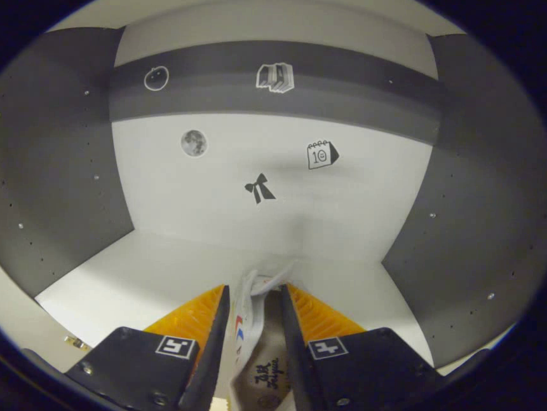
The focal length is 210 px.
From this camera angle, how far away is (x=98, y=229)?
23.9 cm

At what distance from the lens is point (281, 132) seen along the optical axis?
0.765 feet

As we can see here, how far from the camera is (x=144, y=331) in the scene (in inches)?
2.47

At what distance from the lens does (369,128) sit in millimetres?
218

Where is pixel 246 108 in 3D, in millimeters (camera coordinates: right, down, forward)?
(-31, -134, 219)

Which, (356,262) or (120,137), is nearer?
(120,137)

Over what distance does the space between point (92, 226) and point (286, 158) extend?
321 millimetres

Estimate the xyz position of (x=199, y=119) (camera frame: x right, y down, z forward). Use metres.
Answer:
(-0.093, -0.127, 0.229)

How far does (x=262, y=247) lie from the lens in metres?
0.33

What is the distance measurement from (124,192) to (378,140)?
16.49 inches

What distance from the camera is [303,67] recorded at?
185mm

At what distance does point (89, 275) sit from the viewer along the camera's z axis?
7.36 inches

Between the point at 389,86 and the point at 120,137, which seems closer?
the point at 389,86

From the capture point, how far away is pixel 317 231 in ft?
1.01

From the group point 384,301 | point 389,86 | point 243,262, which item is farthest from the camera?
point 243,262

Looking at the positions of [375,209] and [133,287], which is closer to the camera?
[133,287]

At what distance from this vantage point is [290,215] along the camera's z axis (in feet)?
0.97

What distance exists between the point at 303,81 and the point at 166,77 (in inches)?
7.10

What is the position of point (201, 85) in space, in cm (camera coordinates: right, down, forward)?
(-8.7, -17.3, 20.3)

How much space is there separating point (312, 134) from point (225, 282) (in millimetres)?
247

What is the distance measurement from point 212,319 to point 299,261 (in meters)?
0.25

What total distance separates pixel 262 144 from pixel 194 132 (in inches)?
3.67

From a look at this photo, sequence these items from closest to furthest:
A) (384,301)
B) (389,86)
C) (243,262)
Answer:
(389,86), (384,301), (243,262)
